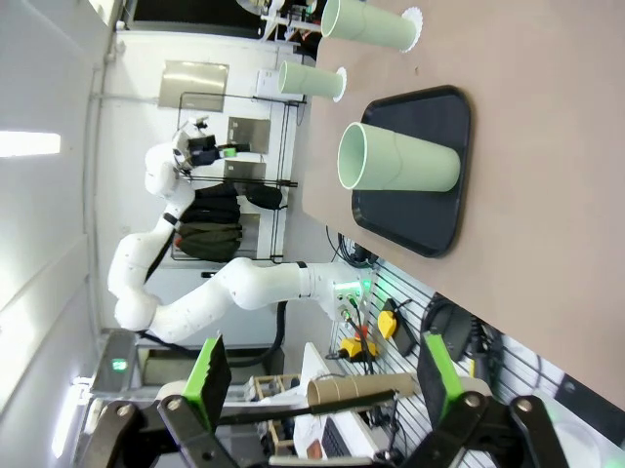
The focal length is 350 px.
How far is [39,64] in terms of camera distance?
2.11 meters

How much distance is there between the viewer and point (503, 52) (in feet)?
1.21

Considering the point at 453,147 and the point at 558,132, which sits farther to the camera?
the point at 453,147

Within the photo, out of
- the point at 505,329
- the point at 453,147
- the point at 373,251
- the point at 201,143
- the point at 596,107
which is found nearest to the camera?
the point at 596,107

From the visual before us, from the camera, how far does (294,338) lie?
13.584 feet

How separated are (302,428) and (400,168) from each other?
1.27m

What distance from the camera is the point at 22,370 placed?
2094 mm

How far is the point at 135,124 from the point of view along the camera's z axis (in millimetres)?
3861

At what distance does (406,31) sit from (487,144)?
0.29 m

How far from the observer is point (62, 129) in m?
2.85

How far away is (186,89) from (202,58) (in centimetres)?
45.3

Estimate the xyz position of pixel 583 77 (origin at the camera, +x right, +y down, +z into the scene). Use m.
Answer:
(0.283, -0.176, 0.263)

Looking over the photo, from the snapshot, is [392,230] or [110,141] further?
[110,141]

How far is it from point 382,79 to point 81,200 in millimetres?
4161

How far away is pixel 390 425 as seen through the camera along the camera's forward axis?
0.80 meters

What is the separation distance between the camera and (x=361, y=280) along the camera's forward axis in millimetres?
1008

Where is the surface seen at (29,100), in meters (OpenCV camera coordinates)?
(-2.392, -1.220, 2.117)

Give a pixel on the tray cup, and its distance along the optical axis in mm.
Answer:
(395, 161), 424 mm
